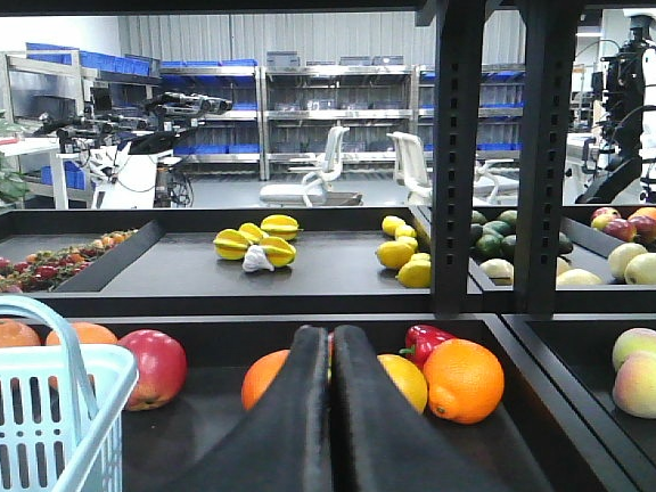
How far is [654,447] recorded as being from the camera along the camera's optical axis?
61.8cm

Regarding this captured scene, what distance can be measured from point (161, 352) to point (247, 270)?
548mm

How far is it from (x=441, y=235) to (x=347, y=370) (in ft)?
2.42

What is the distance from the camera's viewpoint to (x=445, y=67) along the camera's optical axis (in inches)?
29.76

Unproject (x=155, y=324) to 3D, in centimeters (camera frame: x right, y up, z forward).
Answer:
(-24.7, -11.3, 81.5)

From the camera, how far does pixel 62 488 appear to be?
1.133 ft

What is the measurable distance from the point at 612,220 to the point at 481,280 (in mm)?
648

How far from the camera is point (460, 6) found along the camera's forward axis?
0.73 metres

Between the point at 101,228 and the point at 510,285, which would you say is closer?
the point at 510,285

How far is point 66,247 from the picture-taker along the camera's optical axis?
4.430 feet

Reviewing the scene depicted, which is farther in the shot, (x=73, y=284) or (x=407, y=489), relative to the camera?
(x=73, y=284)

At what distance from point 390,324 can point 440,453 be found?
75.4 cm

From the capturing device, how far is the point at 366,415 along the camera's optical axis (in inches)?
3.22

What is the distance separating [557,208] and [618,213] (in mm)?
924

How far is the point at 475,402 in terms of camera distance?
0.65 metres

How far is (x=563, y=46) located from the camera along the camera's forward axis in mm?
729

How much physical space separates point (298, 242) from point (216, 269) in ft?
0.95

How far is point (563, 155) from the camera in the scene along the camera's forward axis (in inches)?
29.64

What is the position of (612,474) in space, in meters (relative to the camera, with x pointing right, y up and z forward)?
(0.239, -0.192, 0.477)

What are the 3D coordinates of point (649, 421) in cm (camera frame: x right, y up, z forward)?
(37.7, -20.6, 66.2)

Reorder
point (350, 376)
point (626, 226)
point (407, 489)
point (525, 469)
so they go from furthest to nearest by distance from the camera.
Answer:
1. point (626, 226)
2. point (525, 469)
3. point (350, 376)
4. point (407, 489)

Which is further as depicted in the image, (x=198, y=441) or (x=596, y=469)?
(x=198, y=441)

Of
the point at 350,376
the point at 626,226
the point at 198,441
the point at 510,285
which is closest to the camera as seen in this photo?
the point at 350,376
